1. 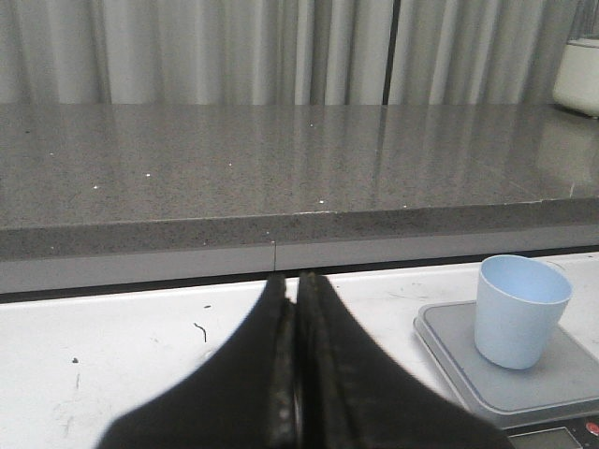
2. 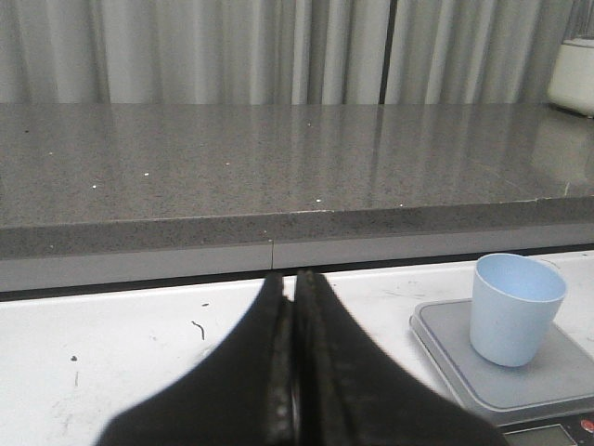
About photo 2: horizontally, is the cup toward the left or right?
Right
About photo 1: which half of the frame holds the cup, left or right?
Right
